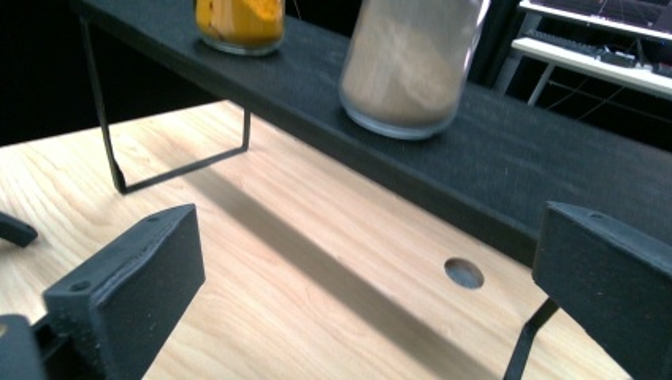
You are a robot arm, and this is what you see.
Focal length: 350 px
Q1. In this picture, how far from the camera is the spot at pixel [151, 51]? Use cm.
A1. approximately 21.6 cm

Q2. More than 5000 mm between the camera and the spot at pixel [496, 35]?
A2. nope

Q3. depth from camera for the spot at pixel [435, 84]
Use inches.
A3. approximately 5.6 in

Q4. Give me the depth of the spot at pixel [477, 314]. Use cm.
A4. approximately 30.3 cm

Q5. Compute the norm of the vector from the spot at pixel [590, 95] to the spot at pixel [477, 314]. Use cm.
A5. approximately 173.5 cm

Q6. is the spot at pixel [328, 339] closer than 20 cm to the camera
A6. nope

